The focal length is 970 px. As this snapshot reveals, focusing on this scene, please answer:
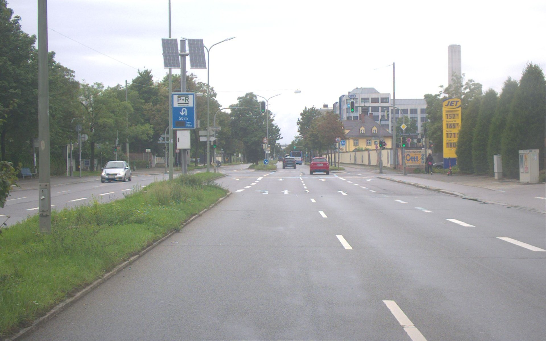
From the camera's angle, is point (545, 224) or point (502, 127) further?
point (502, 127)

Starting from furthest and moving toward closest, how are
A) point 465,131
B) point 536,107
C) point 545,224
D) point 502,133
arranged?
point 465,131 → point 502,133 → point 536,107 → point 545,224

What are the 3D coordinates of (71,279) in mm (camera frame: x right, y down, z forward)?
(-2098, 1173, 10248)

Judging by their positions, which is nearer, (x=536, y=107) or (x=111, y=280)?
(x=111, y=280)

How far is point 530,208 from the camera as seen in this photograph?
32.1 metres

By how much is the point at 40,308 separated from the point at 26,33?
64.3 meters

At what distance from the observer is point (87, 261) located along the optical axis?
463 inches

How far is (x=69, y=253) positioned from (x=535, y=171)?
127 feet

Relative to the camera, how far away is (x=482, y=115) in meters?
67.9

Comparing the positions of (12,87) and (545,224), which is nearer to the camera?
(545,224)

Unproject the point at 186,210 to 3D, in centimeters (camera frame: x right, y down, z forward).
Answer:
(-199, 102, 2296)

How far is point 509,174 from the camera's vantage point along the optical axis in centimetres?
5447

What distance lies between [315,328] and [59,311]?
2.40 meters

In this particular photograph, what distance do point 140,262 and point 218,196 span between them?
18807mm

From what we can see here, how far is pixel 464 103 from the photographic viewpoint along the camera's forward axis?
3031 inches

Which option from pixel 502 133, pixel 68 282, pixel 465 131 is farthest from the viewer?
pixel 465 131

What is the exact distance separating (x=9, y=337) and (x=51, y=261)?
13.1 ft

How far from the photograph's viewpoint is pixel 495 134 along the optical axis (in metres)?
62.6

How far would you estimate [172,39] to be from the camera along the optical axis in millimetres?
40078

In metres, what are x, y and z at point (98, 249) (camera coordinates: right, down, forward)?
(-2.19, 1.04, 12.34)

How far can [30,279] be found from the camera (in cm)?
976

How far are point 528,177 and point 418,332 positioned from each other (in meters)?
45.6

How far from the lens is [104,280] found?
1131 centimetres
